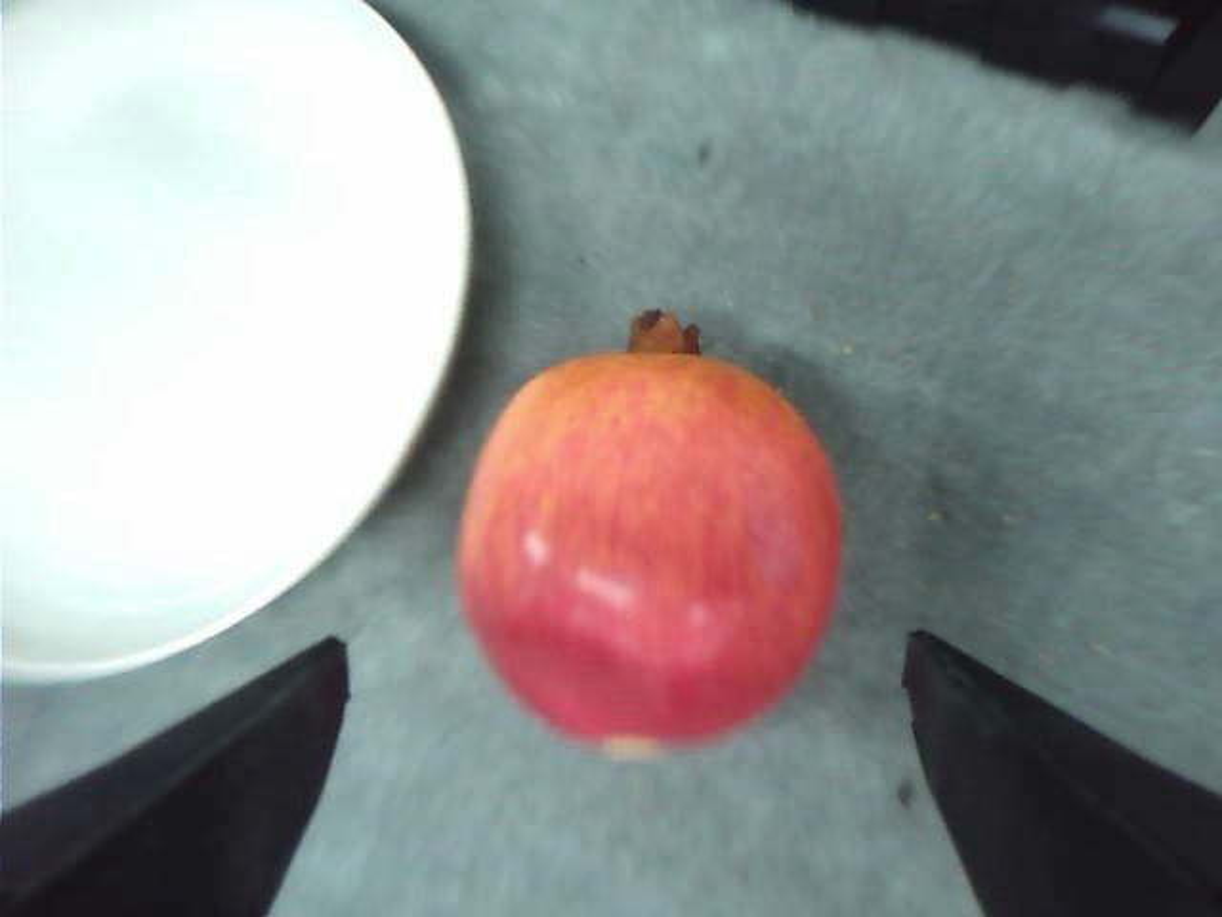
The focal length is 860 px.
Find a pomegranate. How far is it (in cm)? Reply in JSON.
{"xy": [650, 547], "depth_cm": 14.3}
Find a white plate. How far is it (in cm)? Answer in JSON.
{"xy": [193, 325], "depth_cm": 24.8}
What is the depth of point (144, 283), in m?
0.25
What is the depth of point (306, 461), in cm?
22.7
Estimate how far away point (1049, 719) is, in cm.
9.8
